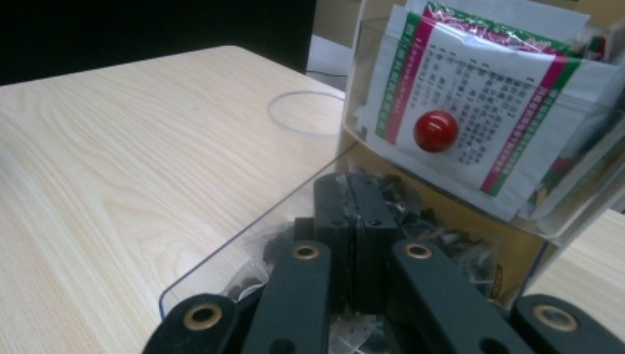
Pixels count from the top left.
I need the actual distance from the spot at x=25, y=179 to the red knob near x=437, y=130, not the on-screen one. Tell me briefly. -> Roughly 33.5 cm in a straight line.
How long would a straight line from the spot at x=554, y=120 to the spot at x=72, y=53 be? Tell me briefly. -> Somewhere around 95.4 cm.
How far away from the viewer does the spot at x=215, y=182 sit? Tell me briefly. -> 30.2 cm or so.
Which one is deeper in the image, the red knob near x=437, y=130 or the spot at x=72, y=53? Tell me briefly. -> Looks like the spot at x=72, y=53.
